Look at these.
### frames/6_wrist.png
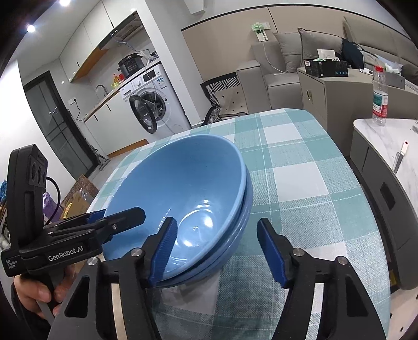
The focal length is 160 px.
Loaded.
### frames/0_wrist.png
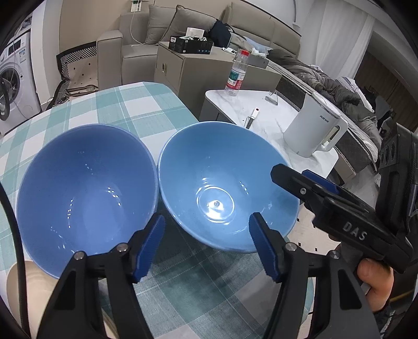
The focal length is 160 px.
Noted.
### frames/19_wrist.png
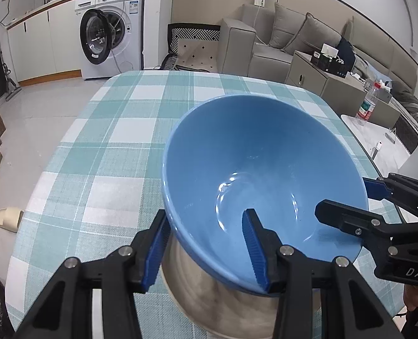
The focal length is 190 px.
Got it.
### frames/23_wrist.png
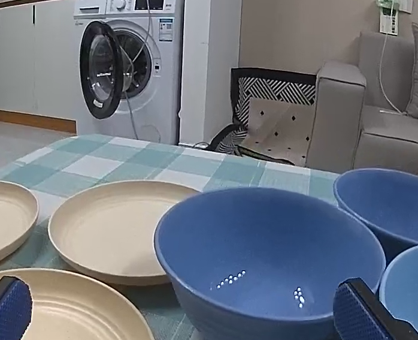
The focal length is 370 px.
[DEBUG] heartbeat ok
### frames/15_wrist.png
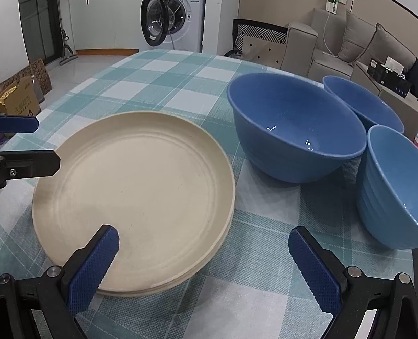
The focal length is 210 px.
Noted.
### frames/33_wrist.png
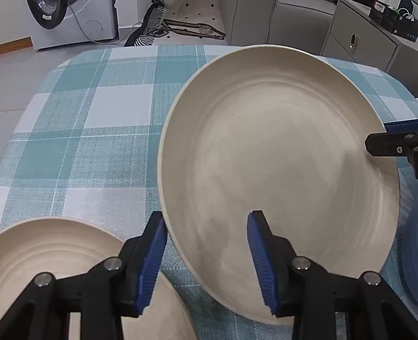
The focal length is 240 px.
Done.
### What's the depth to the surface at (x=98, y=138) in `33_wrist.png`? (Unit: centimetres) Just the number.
23.4

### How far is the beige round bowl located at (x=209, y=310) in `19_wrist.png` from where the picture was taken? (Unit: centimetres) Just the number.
14.3

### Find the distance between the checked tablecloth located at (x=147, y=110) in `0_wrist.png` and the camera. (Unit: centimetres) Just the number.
33.1

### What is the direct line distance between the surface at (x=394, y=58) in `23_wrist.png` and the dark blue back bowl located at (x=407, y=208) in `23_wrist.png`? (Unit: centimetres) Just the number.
159.5

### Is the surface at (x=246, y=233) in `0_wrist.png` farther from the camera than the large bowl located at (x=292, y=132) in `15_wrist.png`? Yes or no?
No

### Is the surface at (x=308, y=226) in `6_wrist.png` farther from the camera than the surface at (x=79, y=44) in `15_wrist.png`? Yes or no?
No

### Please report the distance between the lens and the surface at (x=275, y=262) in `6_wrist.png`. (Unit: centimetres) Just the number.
7.7

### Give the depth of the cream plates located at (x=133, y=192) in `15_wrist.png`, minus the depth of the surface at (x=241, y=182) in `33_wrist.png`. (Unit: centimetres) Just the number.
4.1

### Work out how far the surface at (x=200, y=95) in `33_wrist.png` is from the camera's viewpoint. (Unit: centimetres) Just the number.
15.1

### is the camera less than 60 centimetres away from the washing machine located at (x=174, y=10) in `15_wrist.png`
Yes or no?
No

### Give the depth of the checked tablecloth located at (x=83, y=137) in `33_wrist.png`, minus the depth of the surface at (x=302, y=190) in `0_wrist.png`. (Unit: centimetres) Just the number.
11.9

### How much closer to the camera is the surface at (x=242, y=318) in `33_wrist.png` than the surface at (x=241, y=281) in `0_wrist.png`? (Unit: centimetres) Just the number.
2.6

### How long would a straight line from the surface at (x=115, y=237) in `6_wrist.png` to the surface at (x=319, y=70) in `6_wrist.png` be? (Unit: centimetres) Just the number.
77.3

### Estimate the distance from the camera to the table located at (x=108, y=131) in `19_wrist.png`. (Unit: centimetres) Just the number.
31.1

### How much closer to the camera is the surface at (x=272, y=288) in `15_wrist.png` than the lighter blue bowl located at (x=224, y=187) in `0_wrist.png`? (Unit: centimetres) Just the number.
7.9

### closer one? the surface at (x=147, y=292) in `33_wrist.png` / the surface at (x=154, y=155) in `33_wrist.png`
surface at (x=147, y=292) in `33_wrist.png`

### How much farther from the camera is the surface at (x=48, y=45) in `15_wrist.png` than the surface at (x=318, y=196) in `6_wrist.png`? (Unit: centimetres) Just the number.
137.2

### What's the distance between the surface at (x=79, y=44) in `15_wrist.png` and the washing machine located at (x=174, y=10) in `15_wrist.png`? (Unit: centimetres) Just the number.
154.6

